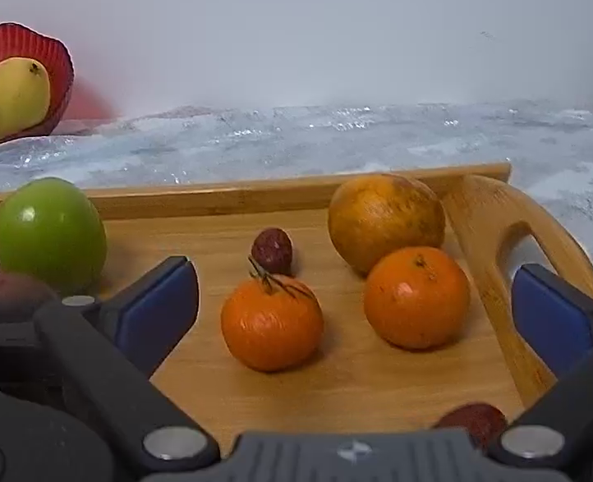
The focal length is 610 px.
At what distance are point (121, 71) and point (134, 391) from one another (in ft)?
2.327

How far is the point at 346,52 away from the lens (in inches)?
27.14

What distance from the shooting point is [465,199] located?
33.3 cm

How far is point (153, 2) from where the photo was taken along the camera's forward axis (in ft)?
2.218

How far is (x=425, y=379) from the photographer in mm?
227

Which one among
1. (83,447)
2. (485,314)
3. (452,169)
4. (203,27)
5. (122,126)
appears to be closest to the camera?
(83,447)

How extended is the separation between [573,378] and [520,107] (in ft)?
1.861

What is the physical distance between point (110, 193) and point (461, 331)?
0.749ft

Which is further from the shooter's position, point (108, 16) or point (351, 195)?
point (108, 16)

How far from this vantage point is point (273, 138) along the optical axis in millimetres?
532

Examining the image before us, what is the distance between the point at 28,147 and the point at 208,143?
6.43 inches

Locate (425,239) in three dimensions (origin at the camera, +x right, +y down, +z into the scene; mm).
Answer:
(56, 0, 265)

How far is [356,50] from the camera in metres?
0.687

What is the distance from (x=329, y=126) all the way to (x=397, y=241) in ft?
1.018

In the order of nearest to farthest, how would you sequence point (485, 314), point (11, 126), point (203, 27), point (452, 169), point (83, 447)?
1. point (83, 447)
2. point (485, 314)
3. point (452, 169)
4. point (11, 126)
5. point (203, 27)

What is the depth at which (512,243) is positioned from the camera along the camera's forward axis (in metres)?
0.283

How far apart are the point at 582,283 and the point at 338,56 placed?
1.752 ft

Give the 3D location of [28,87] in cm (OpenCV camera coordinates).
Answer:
(-26.4, -13.8, 54.2)

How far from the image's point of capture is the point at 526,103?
65.8 cm

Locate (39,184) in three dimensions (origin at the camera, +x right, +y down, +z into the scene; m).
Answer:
(-0.130, -0.024, 0.289)

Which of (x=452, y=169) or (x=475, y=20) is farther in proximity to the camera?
(x=475, y=20)

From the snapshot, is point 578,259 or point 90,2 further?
point 90,2

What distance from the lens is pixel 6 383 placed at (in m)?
0.088
